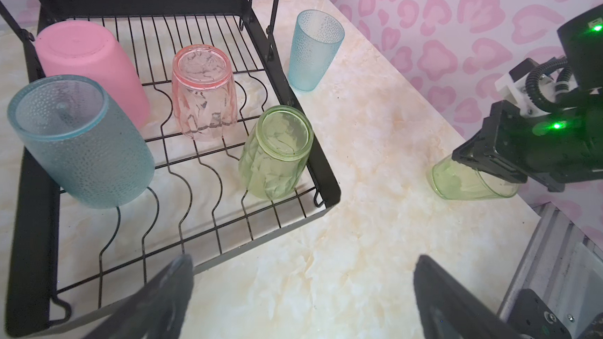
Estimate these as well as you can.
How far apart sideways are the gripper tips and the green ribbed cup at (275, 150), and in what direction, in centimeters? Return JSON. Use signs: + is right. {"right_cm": -2.2}
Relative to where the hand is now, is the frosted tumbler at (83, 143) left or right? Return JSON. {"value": "left"}
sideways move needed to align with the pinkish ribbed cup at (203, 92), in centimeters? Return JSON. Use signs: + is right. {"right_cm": -10.3}
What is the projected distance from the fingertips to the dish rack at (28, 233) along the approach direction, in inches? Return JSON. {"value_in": 3.3}
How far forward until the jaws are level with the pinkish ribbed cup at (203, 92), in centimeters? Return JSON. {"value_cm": 18.8}
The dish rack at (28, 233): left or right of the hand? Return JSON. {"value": "left"}
